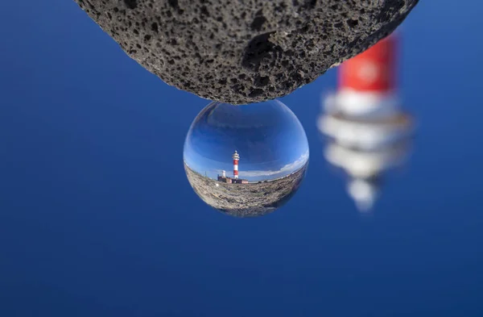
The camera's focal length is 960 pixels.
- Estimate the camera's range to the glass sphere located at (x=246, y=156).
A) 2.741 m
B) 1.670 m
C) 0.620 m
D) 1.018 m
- C
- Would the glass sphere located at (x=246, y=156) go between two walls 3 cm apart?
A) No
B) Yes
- A
